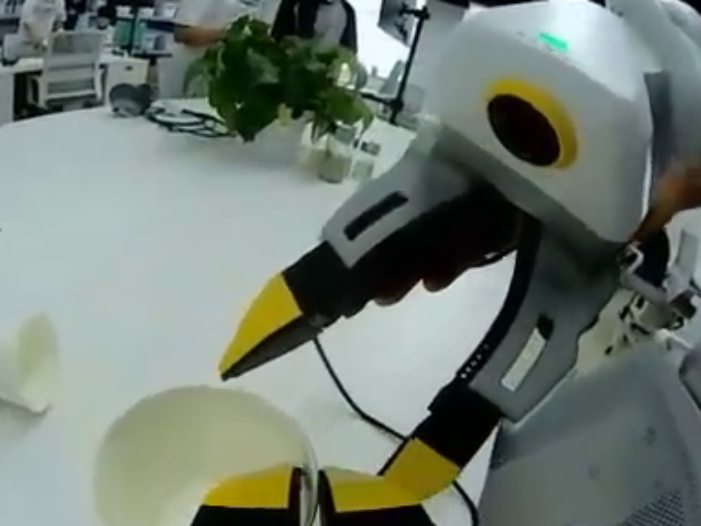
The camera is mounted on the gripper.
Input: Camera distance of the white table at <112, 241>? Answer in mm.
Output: Its depth is about 405 millimetres.
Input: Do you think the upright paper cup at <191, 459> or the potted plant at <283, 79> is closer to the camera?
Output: Going with the upright paper cup.
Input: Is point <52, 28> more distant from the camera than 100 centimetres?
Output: yes
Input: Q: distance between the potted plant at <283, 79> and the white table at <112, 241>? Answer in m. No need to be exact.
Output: The distance is about 0.44 metres.
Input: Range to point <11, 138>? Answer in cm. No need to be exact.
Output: Somewhere near 60 centimetres.
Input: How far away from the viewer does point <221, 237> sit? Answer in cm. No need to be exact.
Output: Around 49 centimetres.
